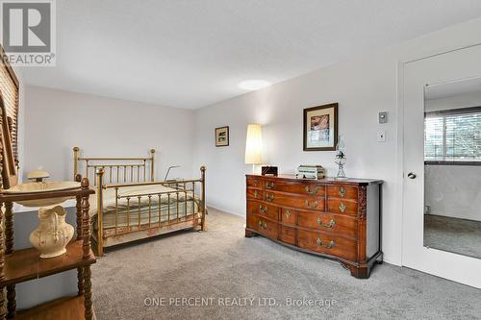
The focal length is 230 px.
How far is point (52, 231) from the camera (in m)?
1.107
